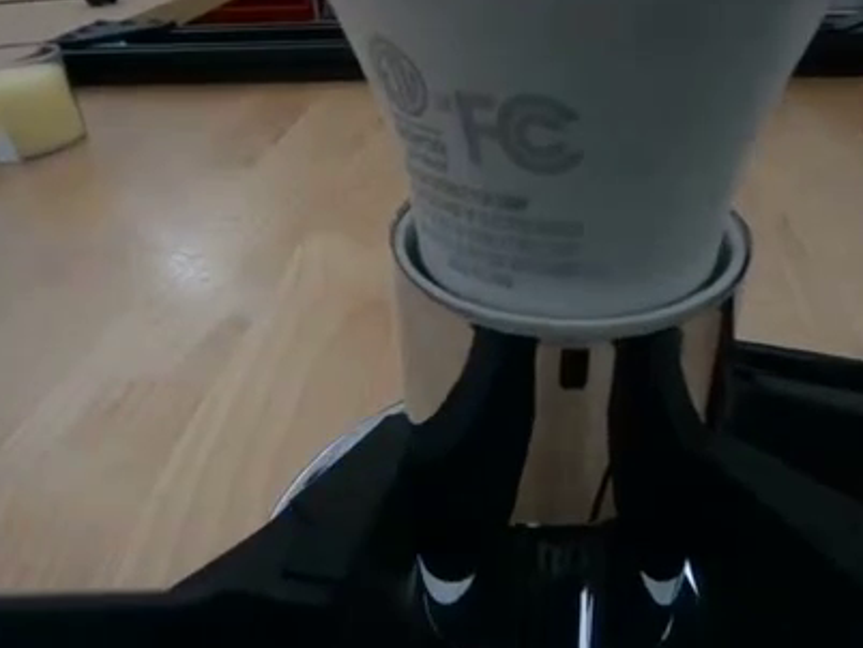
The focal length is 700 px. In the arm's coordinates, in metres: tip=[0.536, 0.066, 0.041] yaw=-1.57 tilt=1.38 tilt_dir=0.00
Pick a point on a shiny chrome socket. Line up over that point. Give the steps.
Shiny chrome socket: pixel (565, 451)
Going straight down, the gripper lands at: (548, 608)
Gap right in the picture ≈ 0.000 m
Gap up in the picture ≈ -0.025 m (as if seen from straight overhead; perspective puts the point's pixel above the landing spot)
Picture right, in the arm's axes = (cos(yaw), sin(yaw)) = (cos(-1.57), sin(-1.57)) = (0.001, -1.000)
Picture up, in the arm's axes = (-sin(yaw), cos(yaw)) = (1.000, 0.001)
Move = gap right × picture right + gap up × picture up = 0.000 × (0.001, -1.000) + (-0.025) × (1.000, 0.001) = (-0.025, 0.000) m
Goal = tip + move = (0.536, 0.066) + (-0.025, 0.000) = (0.511, 0.066) m
Length of the move = √((-0.025)² + 0.000²) = 0.025 m
Lined up before the move (within 0.02 m)? 0.025 ≥ 0.02, so no
